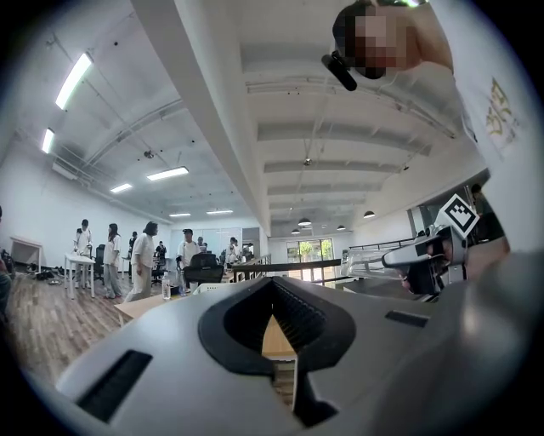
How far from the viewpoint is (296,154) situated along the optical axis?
3462mm

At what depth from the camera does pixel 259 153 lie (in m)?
3.37

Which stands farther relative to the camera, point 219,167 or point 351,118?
point 219,167

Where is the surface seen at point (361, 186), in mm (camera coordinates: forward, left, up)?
(5022, -4214, 1314)

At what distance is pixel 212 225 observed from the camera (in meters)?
5.68

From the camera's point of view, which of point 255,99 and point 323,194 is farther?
point 323,194

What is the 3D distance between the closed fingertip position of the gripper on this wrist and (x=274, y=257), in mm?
5956

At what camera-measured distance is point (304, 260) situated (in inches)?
219.88

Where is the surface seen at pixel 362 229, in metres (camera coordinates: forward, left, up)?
(5.775, -4.852, -0.757)

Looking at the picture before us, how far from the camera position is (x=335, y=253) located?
5.58 meters

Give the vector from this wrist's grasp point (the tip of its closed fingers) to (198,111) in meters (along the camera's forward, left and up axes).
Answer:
(0.634, 0.543, 0.835)

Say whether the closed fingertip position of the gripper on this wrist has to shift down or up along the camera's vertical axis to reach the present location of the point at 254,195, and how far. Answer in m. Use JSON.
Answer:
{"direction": "up", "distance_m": 0.435}

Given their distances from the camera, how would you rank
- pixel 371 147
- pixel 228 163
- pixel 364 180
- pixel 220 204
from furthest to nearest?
pixel 220 204
pixel 364 180
pixel 371 147
pixel 228 163

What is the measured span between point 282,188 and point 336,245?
3.75 meters

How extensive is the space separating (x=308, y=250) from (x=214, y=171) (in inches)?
200.60

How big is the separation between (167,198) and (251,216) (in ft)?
13.43

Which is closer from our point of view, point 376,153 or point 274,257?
point 376,153

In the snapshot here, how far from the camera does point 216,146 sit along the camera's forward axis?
1.13 m

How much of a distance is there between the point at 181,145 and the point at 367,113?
4.39 metres

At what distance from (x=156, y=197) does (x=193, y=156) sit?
359.9cm

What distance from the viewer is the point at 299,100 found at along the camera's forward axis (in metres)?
1.87

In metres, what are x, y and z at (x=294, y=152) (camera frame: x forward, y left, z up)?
(3.385, -0.722, 1.759)

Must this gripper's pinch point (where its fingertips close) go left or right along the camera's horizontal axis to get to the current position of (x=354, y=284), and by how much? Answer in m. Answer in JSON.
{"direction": "right", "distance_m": 0.895}

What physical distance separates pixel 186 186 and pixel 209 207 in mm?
1654

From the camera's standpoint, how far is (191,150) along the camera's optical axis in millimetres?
2836

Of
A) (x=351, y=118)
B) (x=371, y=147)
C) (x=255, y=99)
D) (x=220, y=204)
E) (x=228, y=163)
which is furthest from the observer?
(x=220, y=204)

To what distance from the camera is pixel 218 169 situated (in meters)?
3.74
